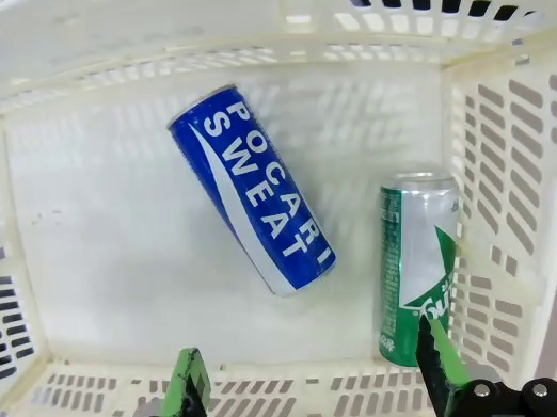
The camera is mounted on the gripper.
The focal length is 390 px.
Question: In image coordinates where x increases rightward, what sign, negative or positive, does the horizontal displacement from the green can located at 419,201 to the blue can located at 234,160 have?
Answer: Negative

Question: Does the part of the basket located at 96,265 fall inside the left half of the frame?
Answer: Yes

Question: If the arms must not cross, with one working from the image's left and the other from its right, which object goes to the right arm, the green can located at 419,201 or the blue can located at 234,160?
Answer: The green can

